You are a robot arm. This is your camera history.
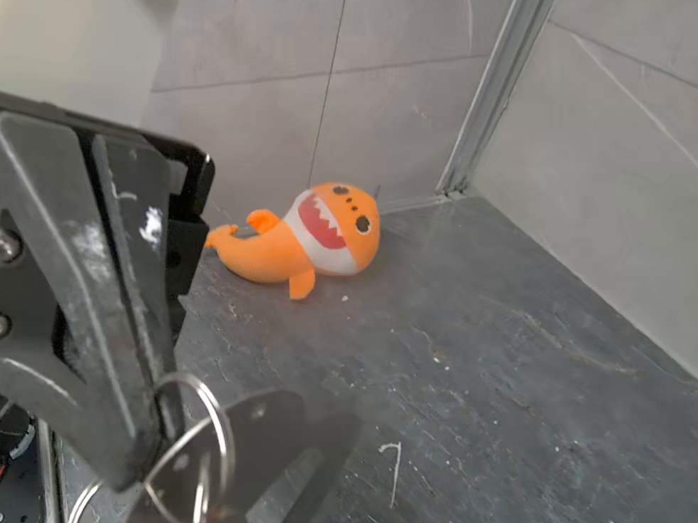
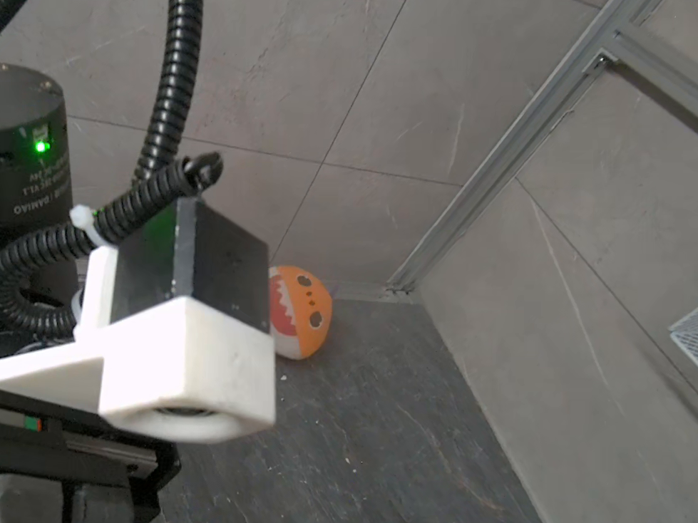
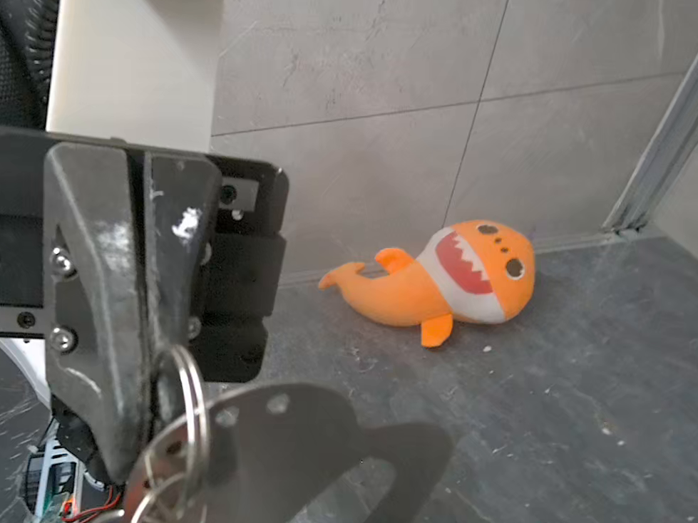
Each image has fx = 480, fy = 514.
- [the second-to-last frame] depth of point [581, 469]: 73cm
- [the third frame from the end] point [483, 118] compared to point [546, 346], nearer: point [546, 346]
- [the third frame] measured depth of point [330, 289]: 68cm
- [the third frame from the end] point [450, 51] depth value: 82cm
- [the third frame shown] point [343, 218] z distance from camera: 75cm
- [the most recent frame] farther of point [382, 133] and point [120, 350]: point [382, 133]
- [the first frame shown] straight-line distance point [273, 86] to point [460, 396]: 44cm
